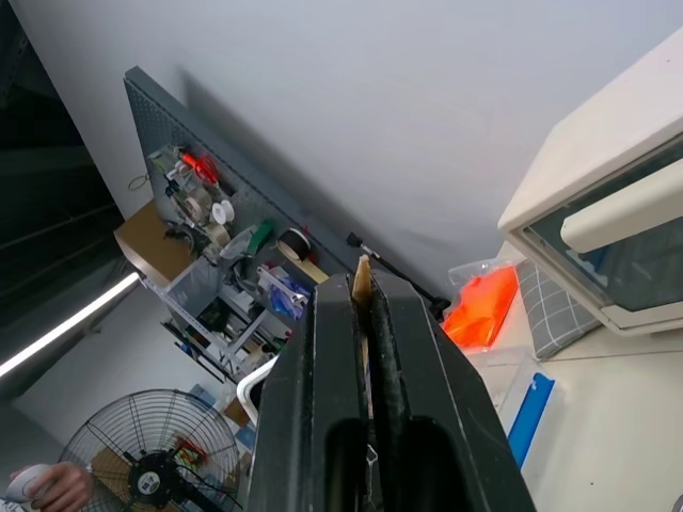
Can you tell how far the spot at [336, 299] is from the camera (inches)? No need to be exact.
3 in.
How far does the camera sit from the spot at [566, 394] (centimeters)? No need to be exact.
Approximately 47 cm.
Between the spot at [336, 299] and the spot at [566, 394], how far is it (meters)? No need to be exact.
About 0.49 m.
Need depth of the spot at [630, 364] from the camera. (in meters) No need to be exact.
About 0.42 m from the camera.
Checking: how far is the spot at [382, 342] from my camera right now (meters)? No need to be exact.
That's 0.07 m.
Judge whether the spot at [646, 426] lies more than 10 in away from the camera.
yes
